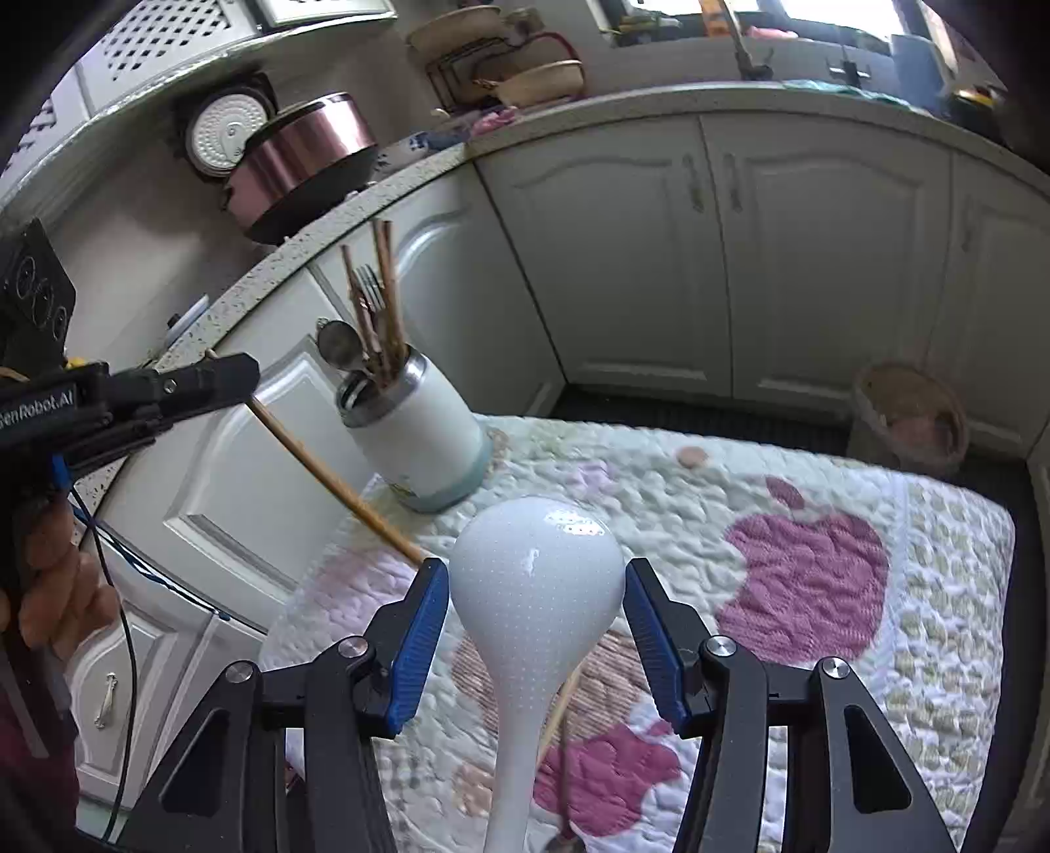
width of the utensil jar located at (413, 428): 9.4 centimeters
shallower of the white ladle located at (533, 569) and the quilted cloth located at (807, 558): The white ladle
